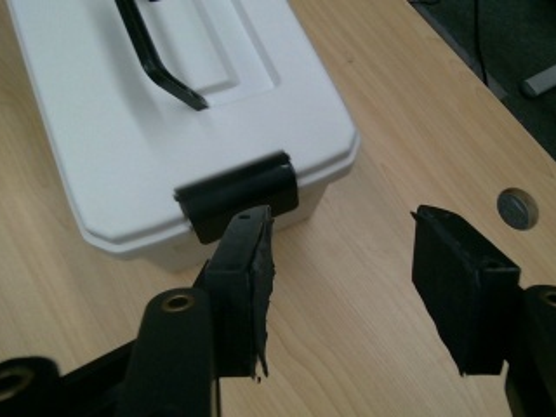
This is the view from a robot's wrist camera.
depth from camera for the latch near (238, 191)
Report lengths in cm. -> 21.2 centimetres
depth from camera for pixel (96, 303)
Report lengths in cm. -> 33.7 centimetres
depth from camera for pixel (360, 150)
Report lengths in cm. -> 40.1 centimetres
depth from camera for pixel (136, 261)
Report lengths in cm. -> 35.0 centimetres
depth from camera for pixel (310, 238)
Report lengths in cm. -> 36.5 centimetres
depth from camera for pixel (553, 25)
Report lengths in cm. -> 137.5 centimetres
